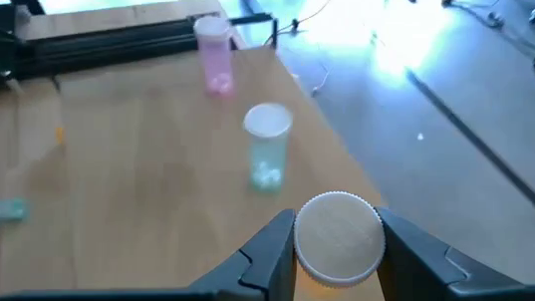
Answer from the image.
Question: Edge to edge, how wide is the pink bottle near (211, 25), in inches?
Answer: 0.9in

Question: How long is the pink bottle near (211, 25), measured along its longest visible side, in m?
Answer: 0.062m

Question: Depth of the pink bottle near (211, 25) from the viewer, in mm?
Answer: 243mm

